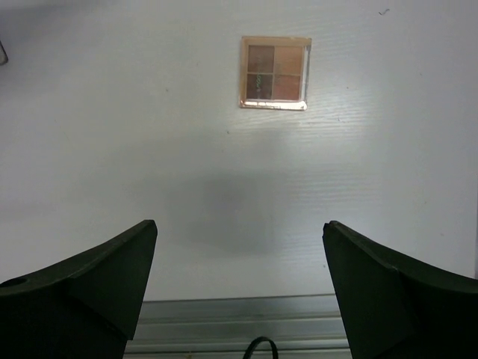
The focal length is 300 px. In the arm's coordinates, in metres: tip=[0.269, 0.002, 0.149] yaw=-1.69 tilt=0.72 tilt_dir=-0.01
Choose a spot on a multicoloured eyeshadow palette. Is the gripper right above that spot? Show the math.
Multicoloured eyeshadow palette: pixel (274, 63)
Spot straight below the gripper: (255, 180)
Error right in the image: about 0.020 m
Error up in the image: about 0.118 m
Image right, in the arm's axes = (cos(yaw), sin(yaw)) = (cos(-1.69), sin(-1.69)) = (-0.119, -0.993)
Image up, in the arm's axes = (-sin(yaw), cos(yaw)) = (0.993, -0.119)
Move = error right * image right + error up * image up = 0.020 * (-0.119, -0.993) + 0.118 * (0.993, -0.119) = (0.115, -0.034) m
Target = tip + move = (0.269, 0.002) + (0.115, -0.034) = (0.384, -0.032) m
Length of the move = sqrt(0.115^2 + (-0.034)^2) = 0.120 m
Lined up (within 0.02 m)? 0.120 >= 0.02, so no
